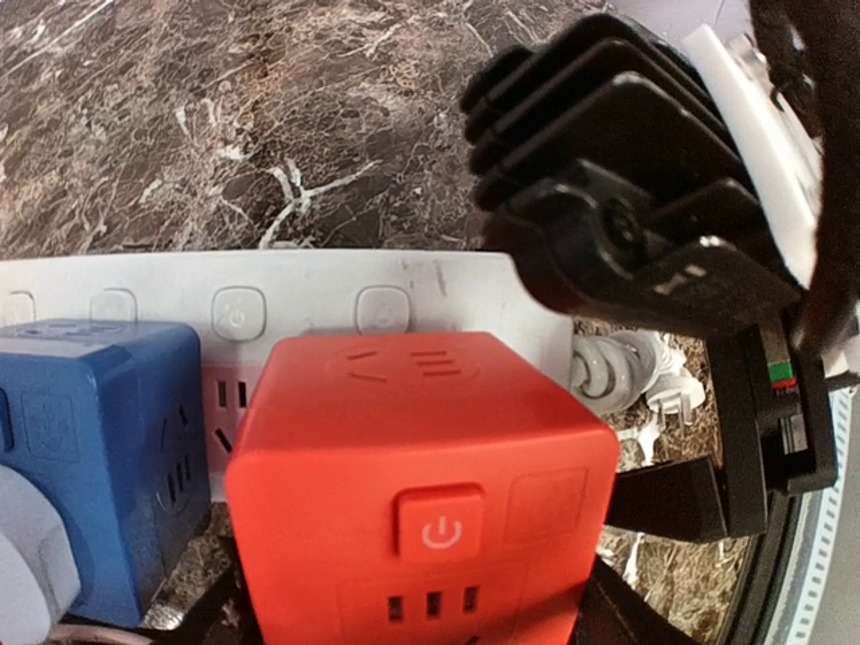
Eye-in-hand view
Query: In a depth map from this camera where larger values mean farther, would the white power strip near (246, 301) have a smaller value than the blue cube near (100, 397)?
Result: no
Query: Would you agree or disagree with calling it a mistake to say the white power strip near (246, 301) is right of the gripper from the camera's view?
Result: agree
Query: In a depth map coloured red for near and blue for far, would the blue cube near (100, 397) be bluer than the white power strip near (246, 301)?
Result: no
